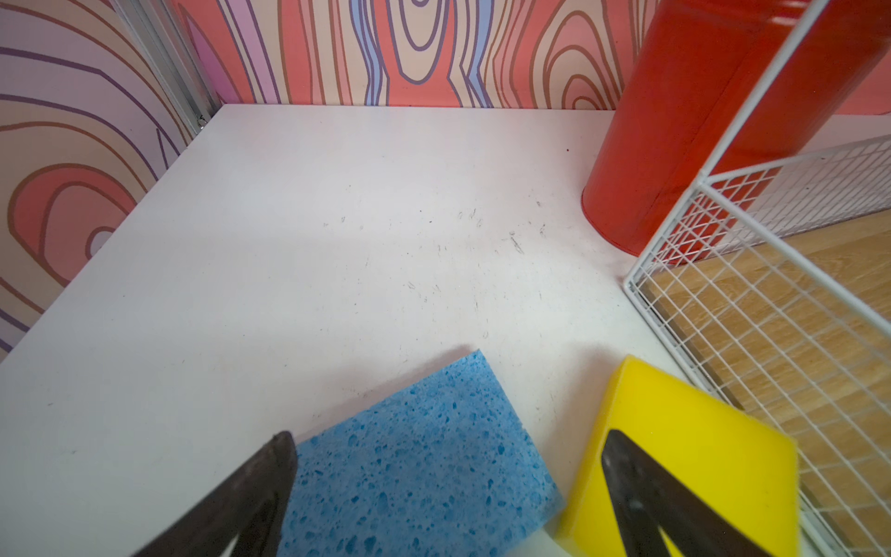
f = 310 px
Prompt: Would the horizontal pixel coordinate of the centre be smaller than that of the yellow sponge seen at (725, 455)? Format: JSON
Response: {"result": "yes"}

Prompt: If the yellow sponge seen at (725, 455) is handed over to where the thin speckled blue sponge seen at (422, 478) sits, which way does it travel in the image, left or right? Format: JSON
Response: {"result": "left"}

